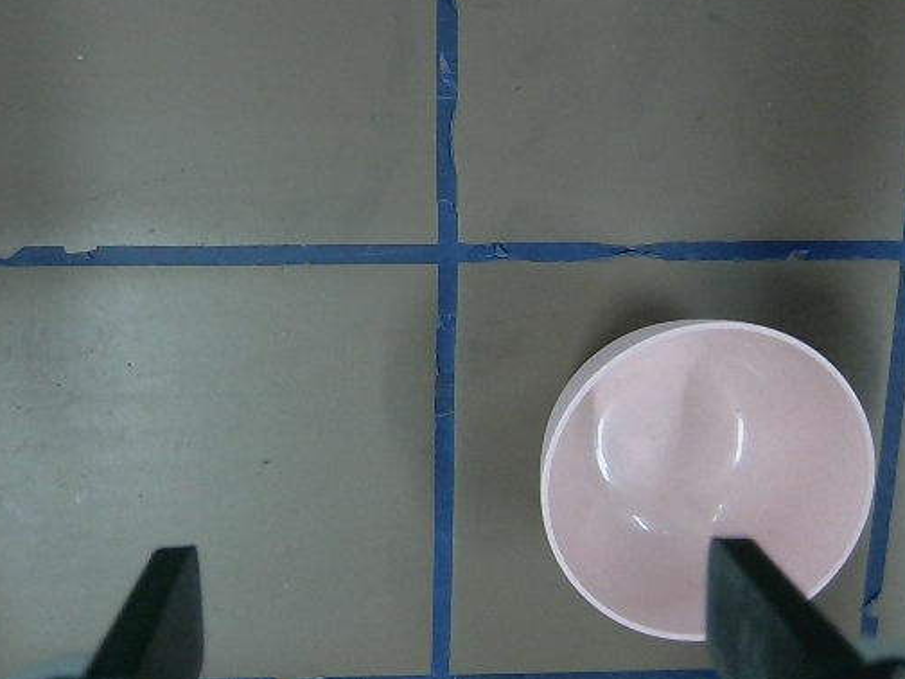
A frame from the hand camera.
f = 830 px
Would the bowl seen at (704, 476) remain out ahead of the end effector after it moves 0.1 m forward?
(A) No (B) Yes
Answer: (B) Yes
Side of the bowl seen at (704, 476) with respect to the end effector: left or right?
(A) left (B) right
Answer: (B) right
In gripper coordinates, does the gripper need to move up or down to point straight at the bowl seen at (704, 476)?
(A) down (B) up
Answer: (A) down
